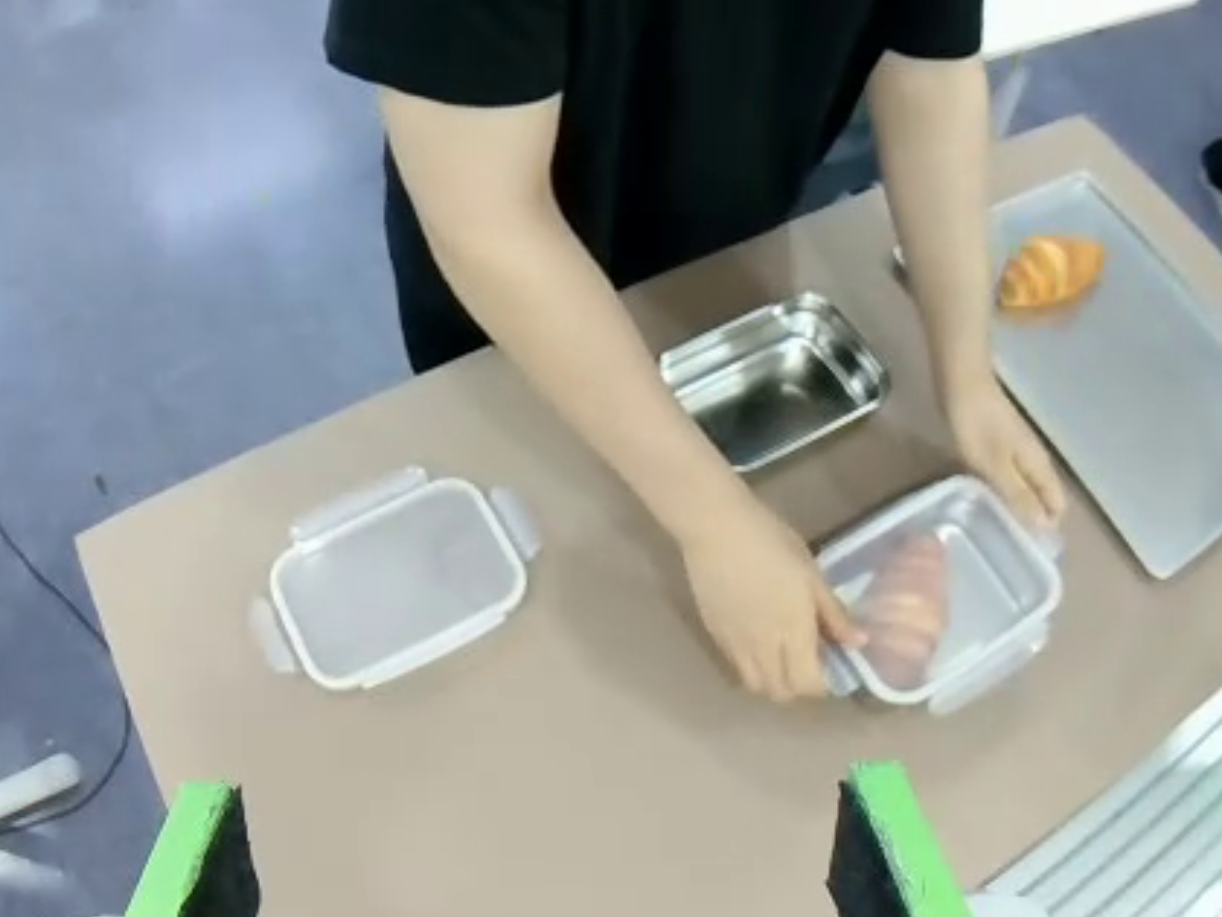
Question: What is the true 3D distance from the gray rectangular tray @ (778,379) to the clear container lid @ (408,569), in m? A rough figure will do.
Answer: Around 0.37 m

